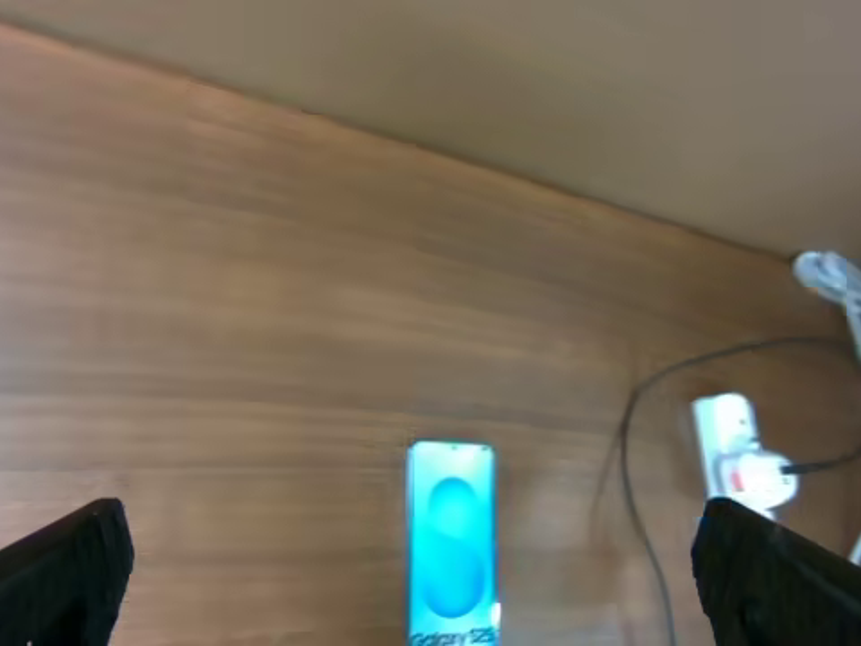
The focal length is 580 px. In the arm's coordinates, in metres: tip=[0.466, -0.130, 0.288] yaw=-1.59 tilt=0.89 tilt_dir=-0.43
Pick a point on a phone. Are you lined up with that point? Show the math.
Phone: pixel (454, 598)
Going straight down, the gripper lands at: (195, 523)
Error right in the image ≈ 0.176 m
Error up in the image ≈ -0.047 m
Image right, in the arm's axes = (cos(yaw), sin(yaw)) = (cos(-1.59), sin(-1.59)) = (-0.019, -1.000)
Image up, in the arm's axes = (-sin(yaw), cos(yaw)) = (1.000, -0.019)
Move = error right × image right + error up × image up = 0.176 × (-0.019, -1.000) + (-0.047) × (1.000, -0.019) = (-0.050, -0.175) m
Target = tip + move = (0.466, -0.130) + (-0.050, -0.175) = (0.416, -0.305) m
Distance to move = √((-0.050)² + (-0.175)²) = 0.182 m
Lined up (within 0.02 m)? 0.182 ≥ 0.02, so no
